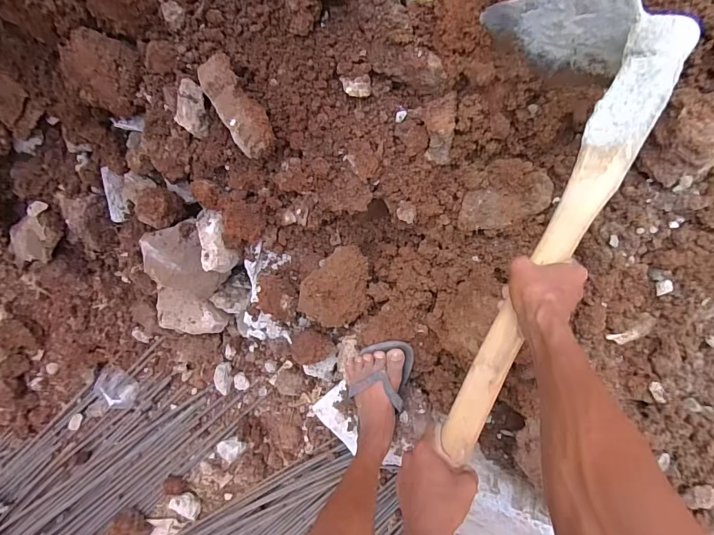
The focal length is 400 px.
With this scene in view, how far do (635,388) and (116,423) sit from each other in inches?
47.52

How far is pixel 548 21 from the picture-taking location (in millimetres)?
515

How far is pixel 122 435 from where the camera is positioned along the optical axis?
1104mm

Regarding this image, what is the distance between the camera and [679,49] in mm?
438

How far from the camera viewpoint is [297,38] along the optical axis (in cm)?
67.8

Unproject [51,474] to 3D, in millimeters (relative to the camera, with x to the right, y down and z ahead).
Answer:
(-837, 567, 1109)

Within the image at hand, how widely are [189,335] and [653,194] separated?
994 mm

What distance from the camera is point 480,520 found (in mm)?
698

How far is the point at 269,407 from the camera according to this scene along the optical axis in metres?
1.048

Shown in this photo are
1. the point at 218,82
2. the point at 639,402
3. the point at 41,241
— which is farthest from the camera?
the point at 41,241

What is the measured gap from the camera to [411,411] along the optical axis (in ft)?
2.592

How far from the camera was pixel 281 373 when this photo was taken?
1025mm

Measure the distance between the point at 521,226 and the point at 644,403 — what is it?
0.322 m

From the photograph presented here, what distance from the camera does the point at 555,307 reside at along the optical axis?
39.3cm

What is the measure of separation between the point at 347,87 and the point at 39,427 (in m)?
1.249

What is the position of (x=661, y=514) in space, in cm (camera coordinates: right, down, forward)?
(17.3, 14.0, 22.9)

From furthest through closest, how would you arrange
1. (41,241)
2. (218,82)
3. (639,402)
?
(41,241) → (218,82) → (639,402)

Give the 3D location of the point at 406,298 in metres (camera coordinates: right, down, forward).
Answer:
(0.090, 0.056, 0.735)

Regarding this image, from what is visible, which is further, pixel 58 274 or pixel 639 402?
pixel 58 274

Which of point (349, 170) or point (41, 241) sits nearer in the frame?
point (349, 170)

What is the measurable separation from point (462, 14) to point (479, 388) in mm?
530

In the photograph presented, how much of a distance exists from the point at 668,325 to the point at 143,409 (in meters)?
1.191

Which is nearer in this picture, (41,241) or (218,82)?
(218,82)
